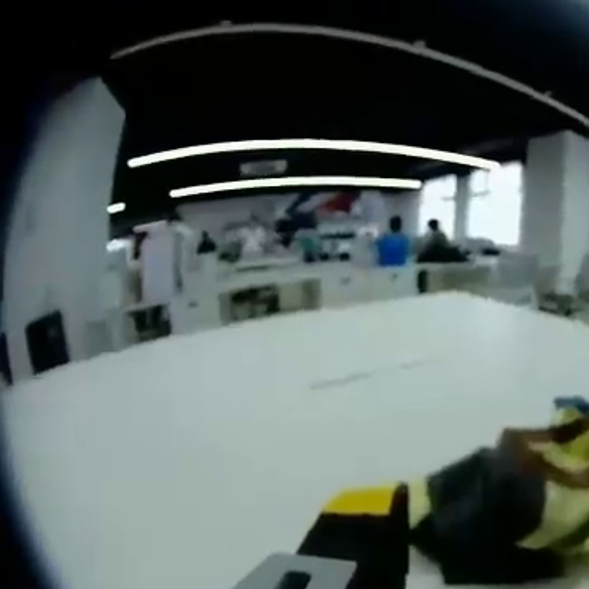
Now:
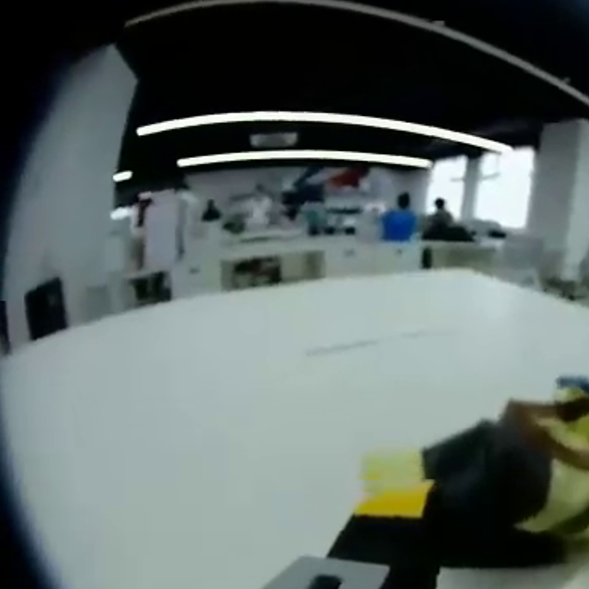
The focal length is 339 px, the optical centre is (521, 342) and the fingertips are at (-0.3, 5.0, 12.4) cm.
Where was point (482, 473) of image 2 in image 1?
[480, 500]
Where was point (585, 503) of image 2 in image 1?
[578, 522]
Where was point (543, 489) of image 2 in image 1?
[538, 510]
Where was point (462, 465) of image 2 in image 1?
[460, 495]
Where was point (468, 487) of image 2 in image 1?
[469, 514]
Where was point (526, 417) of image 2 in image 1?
[521, 443]
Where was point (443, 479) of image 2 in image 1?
[442, 507]
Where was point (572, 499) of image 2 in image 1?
[566, 518]
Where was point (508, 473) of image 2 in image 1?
[506, 498]
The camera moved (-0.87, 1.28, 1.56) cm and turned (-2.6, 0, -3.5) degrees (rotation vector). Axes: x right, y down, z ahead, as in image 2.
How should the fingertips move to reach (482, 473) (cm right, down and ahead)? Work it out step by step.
In image 1: (480, 500)
Lens distortion: too large to triangulate
Depth ≈ 18.7 cm
Right of the camera ≈ -2.3 cm
Down from the camera ≈ 7.7 cm
From the fingertips = (right, down, depth) − fingertips = (-2.3, 7.7, 18.7) − (-0.3, 5.0, 12.4) = (-2.0, 2.7, 6.3) cm
Would closing now pinch that exact spot? no
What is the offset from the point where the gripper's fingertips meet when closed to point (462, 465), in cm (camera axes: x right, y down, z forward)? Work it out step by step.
In image 1: (460, 495)
Lens distortion: too large to triangulate
Depth ≈ 19.6 cm
Right of the camera ≈ -3.6 cm
Down from the camera ≈ 7.5 cm
From the fingertips = (right, down, depth) − fingertips = (-3.6, 7.5, 19.6) − (-0.3, 5.0, 12.4) = (-3.3, 2.5, 7.2) cm
Would closing now pinch that exact spot? no
